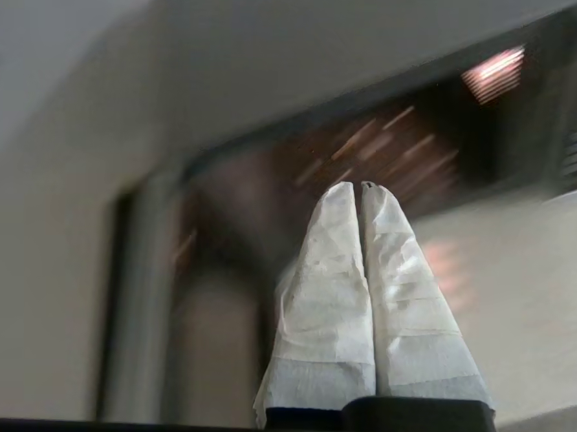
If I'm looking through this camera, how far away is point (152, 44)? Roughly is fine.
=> I'd say 46 cm.
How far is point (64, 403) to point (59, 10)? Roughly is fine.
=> Estimated: 54 cm.
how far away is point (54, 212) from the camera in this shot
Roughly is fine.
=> Roughly 83 cm from the viewpoint.
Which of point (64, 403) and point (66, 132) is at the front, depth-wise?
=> point (64, 403)
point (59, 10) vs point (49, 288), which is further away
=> It would be point (49, 288).
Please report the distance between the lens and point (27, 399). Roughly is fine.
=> About 64 cm from the camera.
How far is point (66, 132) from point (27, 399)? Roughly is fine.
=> Estimated: 43 cm.
